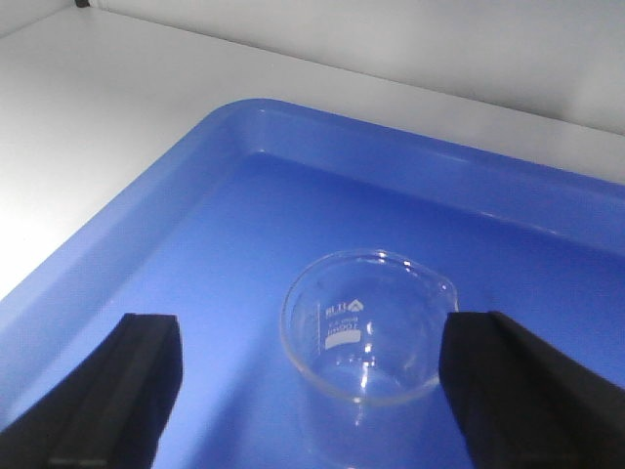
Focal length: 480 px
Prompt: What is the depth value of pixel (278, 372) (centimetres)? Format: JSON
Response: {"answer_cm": 23.0}

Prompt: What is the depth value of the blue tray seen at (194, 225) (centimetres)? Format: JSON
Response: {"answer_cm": 28.8}

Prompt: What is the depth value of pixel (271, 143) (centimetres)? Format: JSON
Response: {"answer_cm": 33.1}

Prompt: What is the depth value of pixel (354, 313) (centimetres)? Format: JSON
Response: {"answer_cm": 20.7}

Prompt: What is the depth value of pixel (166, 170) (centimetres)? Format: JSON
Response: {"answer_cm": 27.4}

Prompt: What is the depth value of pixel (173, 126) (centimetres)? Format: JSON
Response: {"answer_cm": 35.5}

